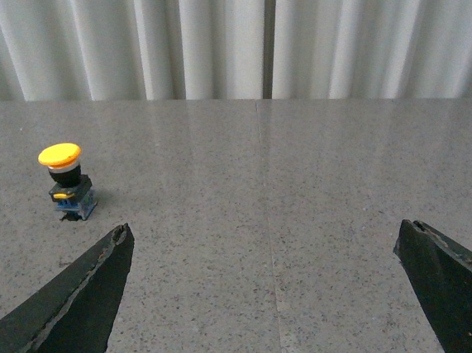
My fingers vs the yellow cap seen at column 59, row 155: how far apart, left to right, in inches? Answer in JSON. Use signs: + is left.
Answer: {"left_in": 6.8}
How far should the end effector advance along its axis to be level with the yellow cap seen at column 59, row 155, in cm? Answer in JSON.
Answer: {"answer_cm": 19.7}
